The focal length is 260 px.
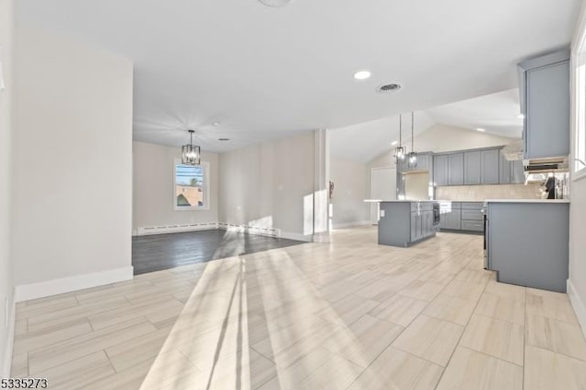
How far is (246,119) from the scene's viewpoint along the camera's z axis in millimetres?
4963

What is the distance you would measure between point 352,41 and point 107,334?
3117 mm

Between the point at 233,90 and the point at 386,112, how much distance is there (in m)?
2.60

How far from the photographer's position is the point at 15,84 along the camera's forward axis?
6.35 feet

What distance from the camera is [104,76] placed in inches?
106

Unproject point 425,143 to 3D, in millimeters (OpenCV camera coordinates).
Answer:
(4489, -1750, 8728)

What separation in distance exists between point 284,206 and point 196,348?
4.81 metres

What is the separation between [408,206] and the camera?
16.7 feet

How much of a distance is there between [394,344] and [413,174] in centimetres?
879

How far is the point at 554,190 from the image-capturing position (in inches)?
120

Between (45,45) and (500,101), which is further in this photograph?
(500,101)

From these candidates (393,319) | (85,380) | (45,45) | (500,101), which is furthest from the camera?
(500,101)

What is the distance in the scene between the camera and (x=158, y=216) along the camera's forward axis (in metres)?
7.10

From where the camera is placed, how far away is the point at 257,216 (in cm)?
703

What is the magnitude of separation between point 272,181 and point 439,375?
5624 mm

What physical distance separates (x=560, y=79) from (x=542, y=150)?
71 cm

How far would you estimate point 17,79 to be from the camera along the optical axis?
2211mm

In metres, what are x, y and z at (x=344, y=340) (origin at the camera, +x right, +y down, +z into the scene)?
(0.33, 0.93, 1.65)

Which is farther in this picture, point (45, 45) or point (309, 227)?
point (309, 227)

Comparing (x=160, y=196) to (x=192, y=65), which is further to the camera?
(x=160, y=196)

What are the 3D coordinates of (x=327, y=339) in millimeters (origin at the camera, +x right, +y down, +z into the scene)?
(224, 934, 1666)

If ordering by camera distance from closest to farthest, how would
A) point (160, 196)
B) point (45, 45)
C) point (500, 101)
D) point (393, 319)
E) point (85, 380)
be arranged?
point (85, 380)
point (393, 319)
point (45, 45)
point (500, 101)
point (160, 196)

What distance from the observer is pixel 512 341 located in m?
1.66
